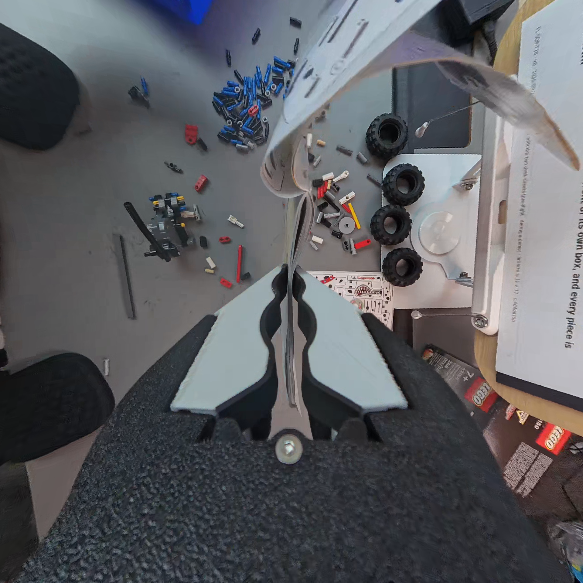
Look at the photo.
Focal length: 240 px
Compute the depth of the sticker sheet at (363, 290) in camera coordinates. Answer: about 0.372 m
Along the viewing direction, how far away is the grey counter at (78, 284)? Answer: about 0.355 m
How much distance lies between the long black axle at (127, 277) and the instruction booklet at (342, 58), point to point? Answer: about 0.379 m
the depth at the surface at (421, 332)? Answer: about 0.385 m
